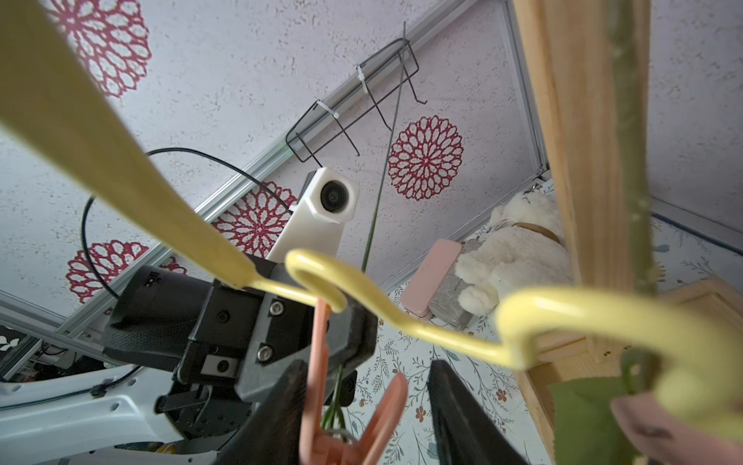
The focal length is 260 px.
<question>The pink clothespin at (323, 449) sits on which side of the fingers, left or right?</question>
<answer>Left!</answer>
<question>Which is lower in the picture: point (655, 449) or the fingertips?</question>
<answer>In the picture, point (655, 449) appears lower than the fingertips.</answer>
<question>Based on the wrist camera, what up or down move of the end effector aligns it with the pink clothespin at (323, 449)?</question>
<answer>Roughly 0.006 m down.</answer>
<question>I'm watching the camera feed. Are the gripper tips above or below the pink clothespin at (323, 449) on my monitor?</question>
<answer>The gripper tips appear above the pink clothespin at (323, 449) in the picture.</answer>
